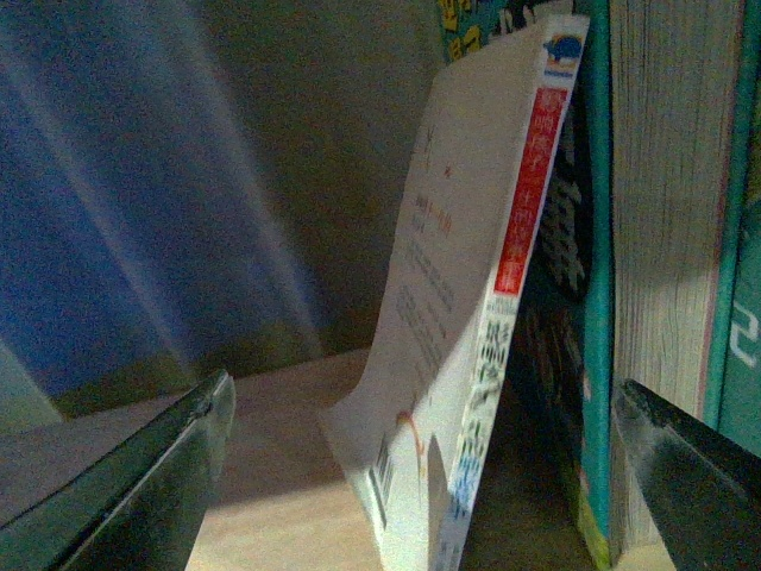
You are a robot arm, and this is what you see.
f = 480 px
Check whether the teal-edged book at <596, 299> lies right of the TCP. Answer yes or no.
yes
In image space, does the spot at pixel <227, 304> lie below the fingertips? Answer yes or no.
No.
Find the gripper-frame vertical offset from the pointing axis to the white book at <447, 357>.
Move 2.2 cm down.
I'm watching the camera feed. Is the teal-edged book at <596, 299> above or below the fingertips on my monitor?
The teal-edged book at <596, 299> appears above the fingertips in the shot.
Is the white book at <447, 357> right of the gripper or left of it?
The white book at <447, 357>? right.
